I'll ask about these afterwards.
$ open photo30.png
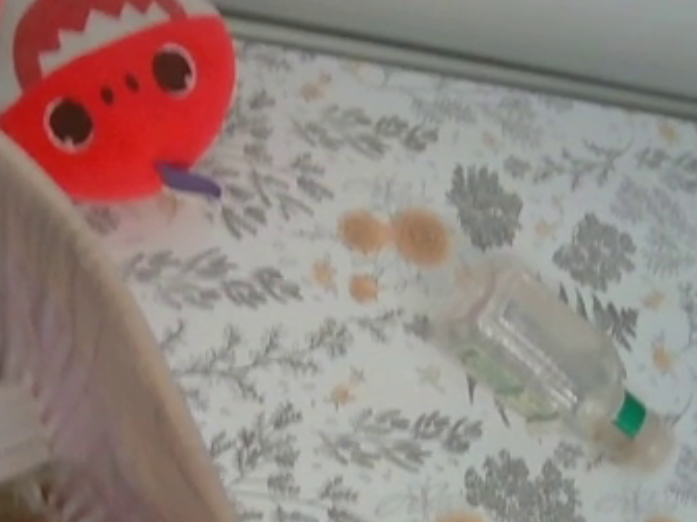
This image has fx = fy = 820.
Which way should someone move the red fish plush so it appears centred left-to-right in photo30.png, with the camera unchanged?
Right.

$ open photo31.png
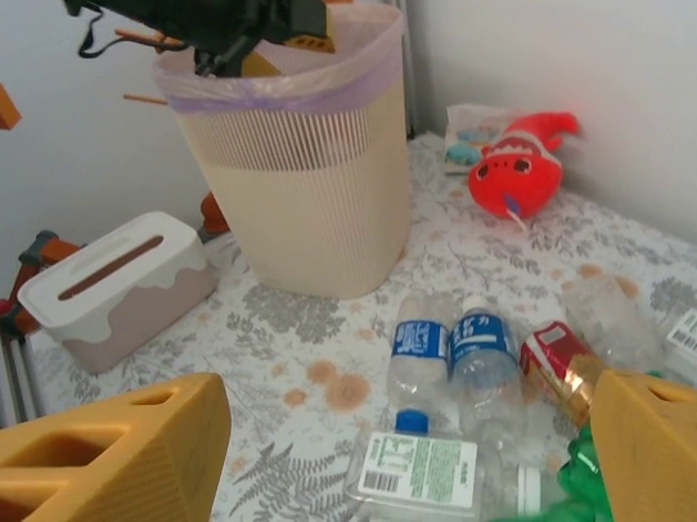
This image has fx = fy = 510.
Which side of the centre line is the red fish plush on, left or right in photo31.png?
Right.

